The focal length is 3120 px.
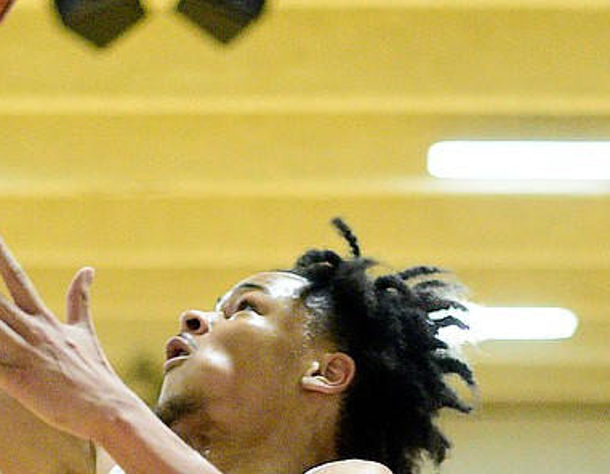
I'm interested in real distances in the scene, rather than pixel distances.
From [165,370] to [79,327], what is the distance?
119 cm

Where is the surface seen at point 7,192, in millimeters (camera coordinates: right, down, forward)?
(-1294, -192, 13533)

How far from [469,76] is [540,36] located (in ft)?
0.95

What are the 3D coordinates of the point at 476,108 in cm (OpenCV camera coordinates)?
(64, -48, 1168)

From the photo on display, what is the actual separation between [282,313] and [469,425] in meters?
14.0

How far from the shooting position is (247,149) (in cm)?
1279

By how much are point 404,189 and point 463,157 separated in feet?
1.69

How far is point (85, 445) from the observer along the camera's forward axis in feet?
16.4

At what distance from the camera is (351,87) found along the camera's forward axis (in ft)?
37.0

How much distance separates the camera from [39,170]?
42.4 feet

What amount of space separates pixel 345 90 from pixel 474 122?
1.31m

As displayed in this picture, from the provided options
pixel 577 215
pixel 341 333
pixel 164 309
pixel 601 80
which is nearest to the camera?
pixel 341 333

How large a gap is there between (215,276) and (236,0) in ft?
24.3

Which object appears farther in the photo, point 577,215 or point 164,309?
point 164,309

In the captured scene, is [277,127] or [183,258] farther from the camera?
[183,258]

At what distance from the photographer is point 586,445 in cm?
1904

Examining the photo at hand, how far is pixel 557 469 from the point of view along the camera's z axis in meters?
18.9

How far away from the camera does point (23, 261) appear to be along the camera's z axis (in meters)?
15.5

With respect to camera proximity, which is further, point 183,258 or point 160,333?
point 160,333

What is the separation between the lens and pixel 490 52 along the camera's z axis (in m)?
11.2

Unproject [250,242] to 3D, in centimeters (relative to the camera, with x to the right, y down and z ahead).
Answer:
(-26, 3, 1476)

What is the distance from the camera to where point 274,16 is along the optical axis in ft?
36.1

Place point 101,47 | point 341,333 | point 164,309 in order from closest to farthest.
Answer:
point 341,333 < point 101,47 < point 164,309
